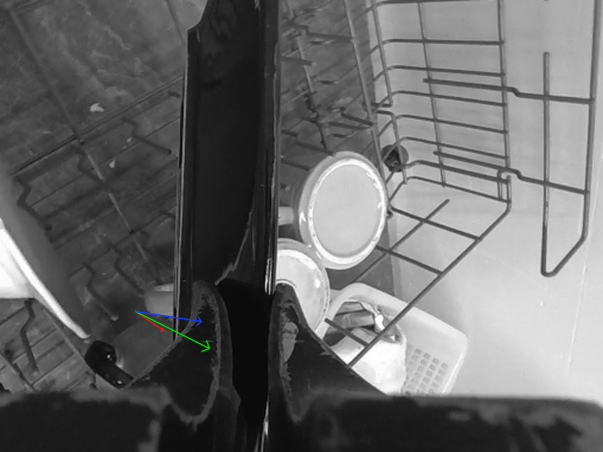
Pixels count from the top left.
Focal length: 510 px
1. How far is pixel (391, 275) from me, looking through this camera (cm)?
75.0 centimetres
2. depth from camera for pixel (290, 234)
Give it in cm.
42.5 centimetres
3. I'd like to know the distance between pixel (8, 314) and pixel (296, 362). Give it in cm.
38.9 centimetres
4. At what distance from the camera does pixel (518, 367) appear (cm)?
71.5 centimetres
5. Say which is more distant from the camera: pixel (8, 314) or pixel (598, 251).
pixel (598, 251)
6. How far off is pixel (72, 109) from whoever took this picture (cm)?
38.3 centimetres
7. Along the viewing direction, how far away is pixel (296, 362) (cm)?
8.9 centimetres
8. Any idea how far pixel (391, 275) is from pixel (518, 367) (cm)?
20.7 centimetres
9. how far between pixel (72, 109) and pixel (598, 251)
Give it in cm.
52.0 centimetres
